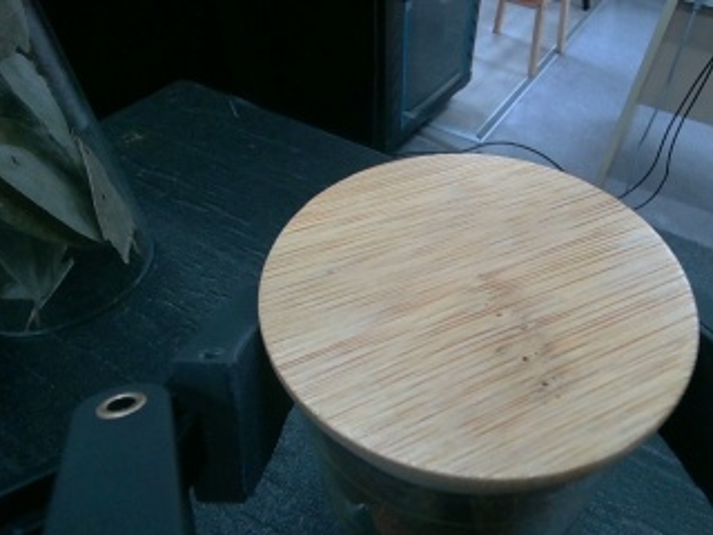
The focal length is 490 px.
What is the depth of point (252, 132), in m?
0.243
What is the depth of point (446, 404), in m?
0.062
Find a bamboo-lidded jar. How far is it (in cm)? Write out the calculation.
Location: (477, 319)
Endpoints: (264, 274), (691, 368)
Size in the image = sqrt((691 - 264)^2 + (368 - 274)^2) = 437 px
Real size ≈ 6.4 cm
Distance from the camera = focal length * real size / size in the image = 490 * 6.4 / 437 = 7.2 cm
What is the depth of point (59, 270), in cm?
15.1
